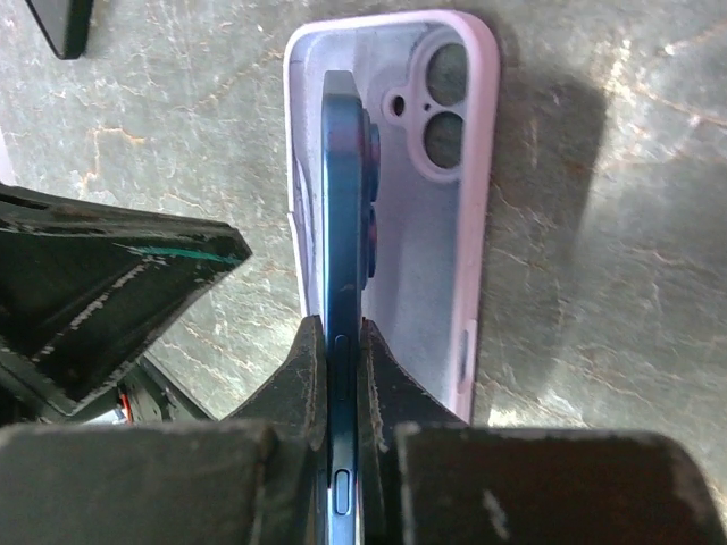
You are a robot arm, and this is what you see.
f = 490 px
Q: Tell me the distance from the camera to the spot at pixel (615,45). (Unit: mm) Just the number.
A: 109
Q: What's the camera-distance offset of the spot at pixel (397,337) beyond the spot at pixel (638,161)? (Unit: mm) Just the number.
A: 73
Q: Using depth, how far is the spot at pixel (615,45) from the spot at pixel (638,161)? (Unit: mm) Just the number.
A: 26
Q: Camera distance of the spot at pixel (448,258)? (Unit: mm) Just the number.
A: 159
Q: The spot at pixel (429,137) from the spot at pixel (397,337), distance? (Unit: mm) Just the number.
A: 76
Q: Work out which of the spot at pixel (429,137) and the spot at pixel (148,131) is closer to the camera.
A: spot at pixel (429,137)
